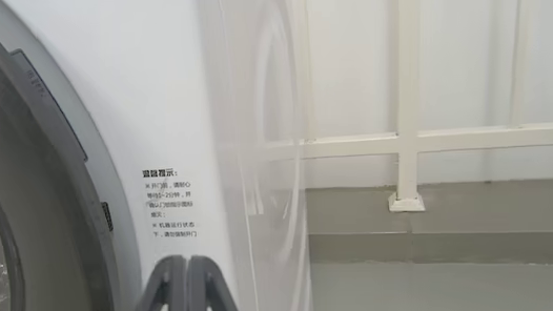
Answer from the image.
please estimate depth for the point at <96, 85> -> About 27.5 cm
please estimate depth for the point at <413, 261> -> About 104.1 cm
please estimate depth for the point at <356, 180> -> About 114.7 cm
please estimate depth for the point at <260, 124> -> About 38.2 cm
please estimate depth for the point at <225, 223> -> About 29.8 cm
please estimate depth for the point at <535, 74> -> About 103.5 cm
